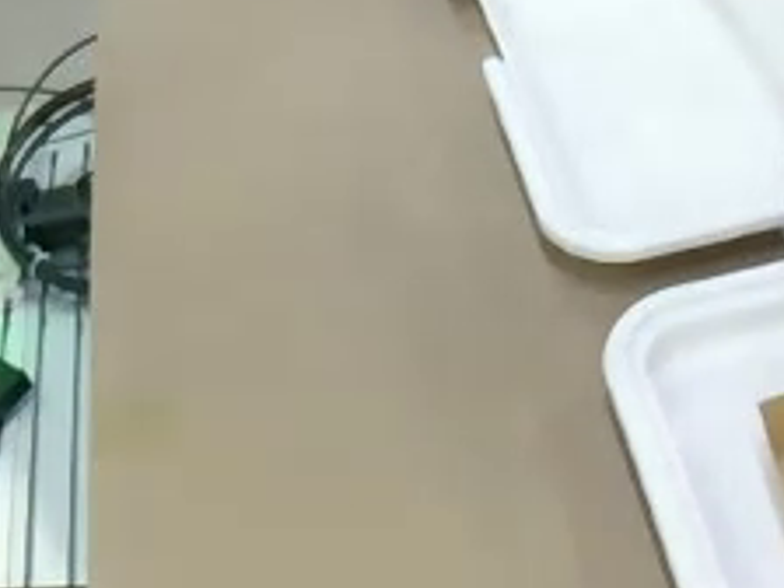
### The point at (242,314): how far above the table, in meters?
0.000 m

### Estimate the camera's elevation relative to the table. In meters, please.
0.462 m

